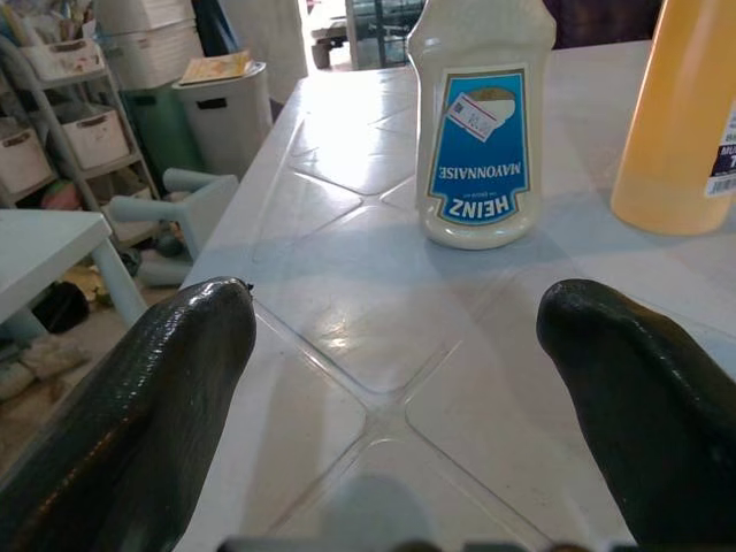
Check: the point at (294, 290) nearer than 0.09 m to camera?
no
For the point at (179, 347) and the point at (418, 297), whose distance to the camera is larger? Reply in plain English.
Of the point at (179, 347) and the point at (418, 297), the more distant from the viewpoint is the point at (418, 297).
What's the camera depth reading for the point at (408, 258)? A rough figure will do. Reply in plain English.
The point at (408, 258) lies at roughly 0.23 m from the camera.
